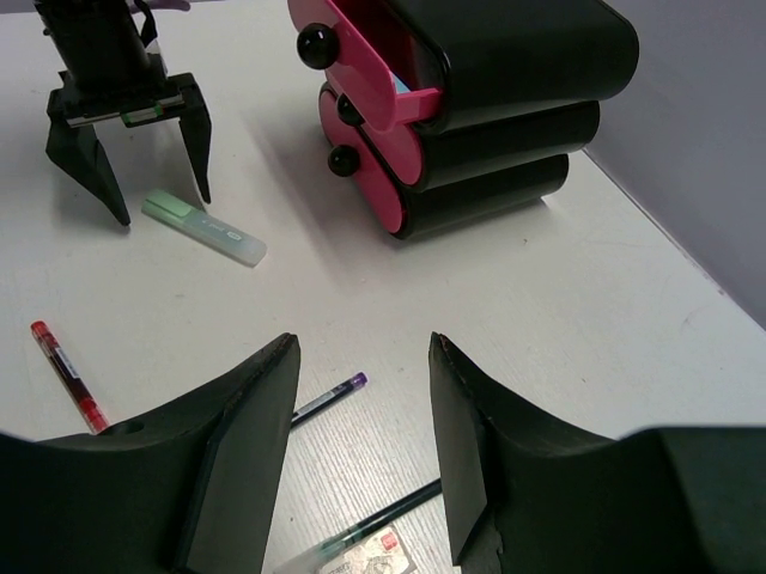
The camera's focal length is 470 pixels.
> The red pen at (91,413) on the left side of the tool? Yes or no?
yes
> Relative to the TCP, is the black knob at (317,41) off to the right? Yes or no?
no
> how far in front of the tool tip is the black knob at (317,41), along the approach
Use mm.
Looks like 265 mm.
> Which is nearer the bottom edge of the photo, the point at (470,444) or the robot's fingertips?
The point at (470,444) is nearer the bottom of the photo than the robot's fingertips.
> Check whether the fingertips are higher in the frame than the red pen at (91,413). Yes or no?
Yes.
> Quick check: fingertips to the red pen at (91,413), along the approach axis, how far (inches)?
2.1 in from the fingertips.
